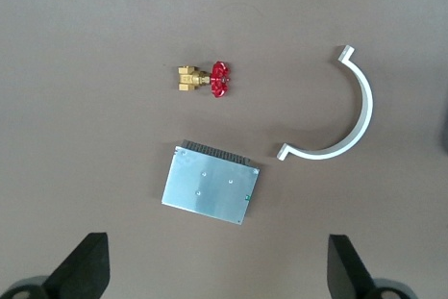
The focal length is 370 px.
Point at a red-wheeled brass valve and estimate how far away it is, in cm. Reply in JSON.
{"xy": [192, 78], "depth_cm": 54.1}
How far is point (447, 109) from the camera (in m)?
0.578
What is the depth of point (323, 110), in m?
0.578
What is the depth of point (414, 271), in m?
0.646
